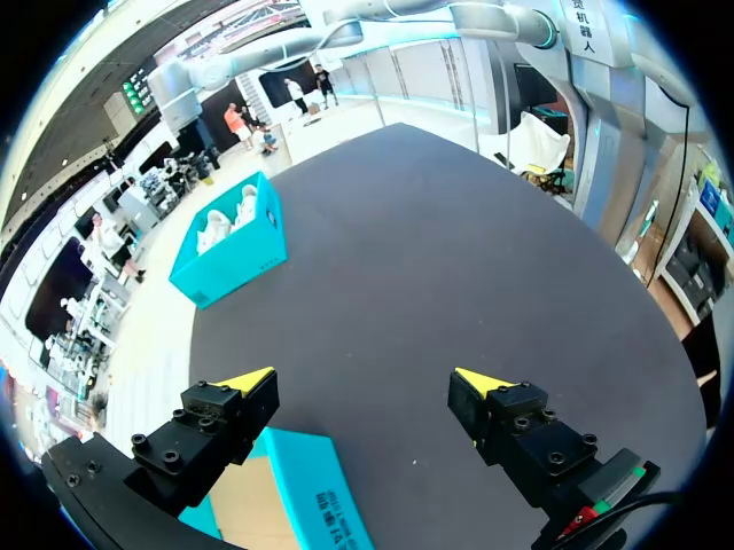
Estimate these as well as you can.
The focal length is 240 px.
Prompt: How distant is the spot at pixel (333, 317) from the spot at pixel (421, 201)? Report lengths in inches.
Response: 13.6 inches.

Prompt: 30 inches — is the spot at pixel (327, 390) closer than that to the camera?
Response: Yes.

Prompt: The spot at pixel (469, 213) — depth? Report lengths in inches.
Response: 19.0 inches.

